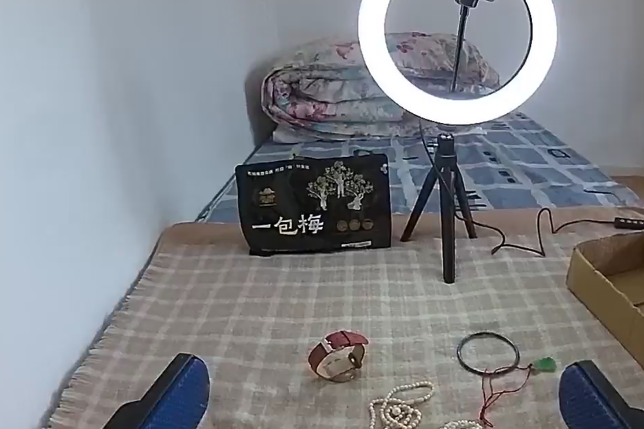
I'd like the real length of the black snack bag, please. Looks like 23.3 cm.
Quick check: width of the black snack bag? Approximately 14.5 cm.
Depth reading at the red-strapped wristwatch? Looks like 43.1 cm.
